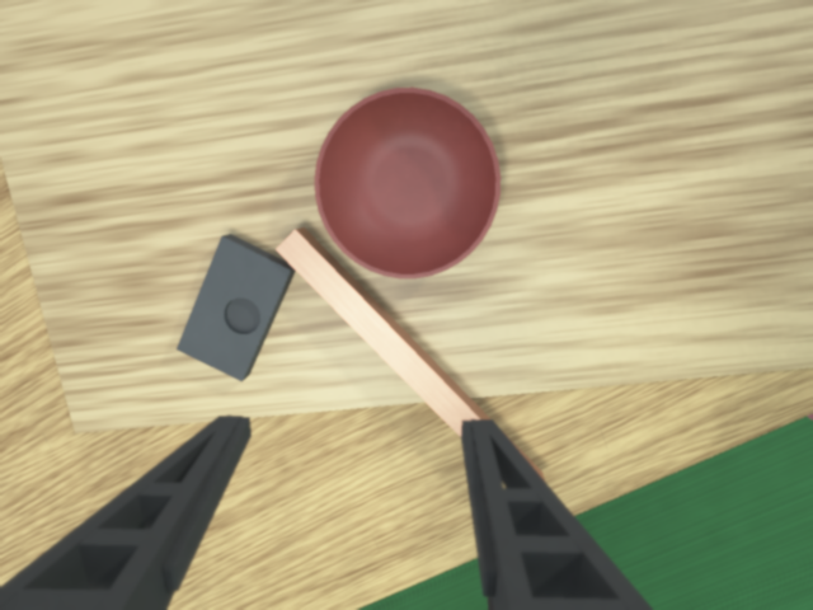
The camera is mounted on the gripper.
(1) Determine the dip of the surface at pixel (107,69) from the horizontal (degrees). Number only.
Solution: 0
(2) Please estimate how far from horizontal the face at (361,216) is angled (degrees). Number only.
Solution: 38
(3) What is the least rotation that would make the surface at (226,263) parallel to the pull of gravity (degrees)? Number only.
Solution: 90
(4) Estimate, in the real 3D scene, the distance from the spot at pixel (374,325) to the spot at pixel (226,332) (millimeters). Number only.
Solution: 104
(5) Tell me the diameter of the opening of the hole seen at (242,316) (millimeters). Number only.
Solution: 26
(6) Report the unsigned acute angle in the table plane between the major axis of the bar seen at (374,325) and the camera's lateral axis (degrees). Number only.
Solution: 46
